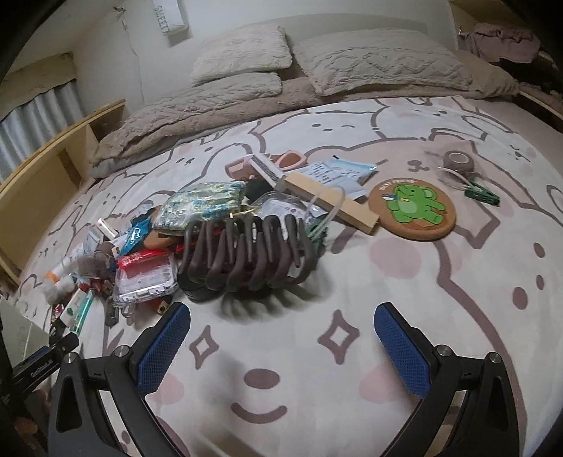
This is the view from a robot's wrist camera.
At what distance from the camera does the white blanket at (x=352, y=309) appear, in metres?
It's roughly 0.141 metres from the lens.
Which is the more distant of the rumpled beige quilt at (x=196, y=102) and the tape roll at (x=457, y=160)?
Probably the rumpled beige quilt.
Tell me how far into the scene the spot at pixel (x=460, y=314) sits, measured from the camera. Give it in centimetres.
It's 10.9 centimetres away.
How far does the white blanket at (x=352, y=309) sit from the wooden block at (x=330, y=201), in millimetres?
Somewhere around 99 millimetres.
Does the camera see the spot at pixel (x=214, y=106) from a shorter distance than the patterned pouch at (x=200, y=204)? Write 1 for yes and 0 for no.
0
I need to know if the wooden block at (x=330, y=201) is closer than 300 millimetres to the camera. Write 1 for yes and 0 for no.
1
